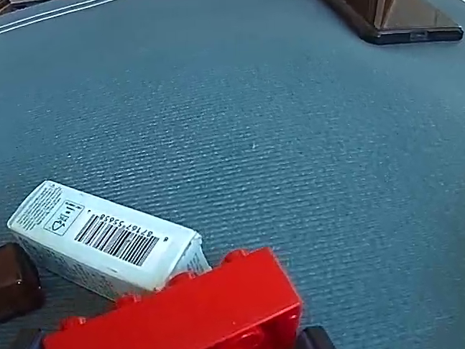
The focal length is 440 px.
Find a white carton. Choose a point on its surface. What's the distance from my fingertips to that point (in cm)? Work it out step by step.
Where the fingertips would meet: at (175, 343), depth ≈ 12.9 cm
White carton: at (108, 244), depth ≈ 13.1 cm
Forward = object depth - fingertip depth = 13.1 - 12.9 = 0.2 cm
Right of the fingertips ≈ -2.0 cm
Down from the fingertips ≈ -3.0 cm
Distance = sqrt(forward^2 + right^2 + down^2) = sqrt(0.2^2 + (-2.0)^2 + (-3.0)^2) = 3.6 cm
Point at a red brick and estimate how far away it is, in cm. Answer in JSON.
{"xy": [180, 341], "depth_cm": 10.0}
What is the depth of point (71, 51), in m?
0.287
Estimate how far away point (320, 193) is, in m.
0.157
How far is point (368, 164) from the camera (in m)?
0.163
